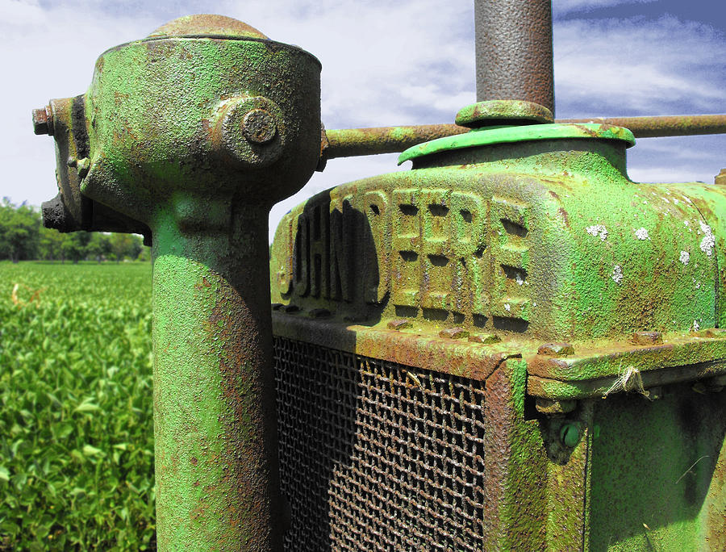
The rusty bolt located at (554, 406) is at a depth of 51 centimeters.
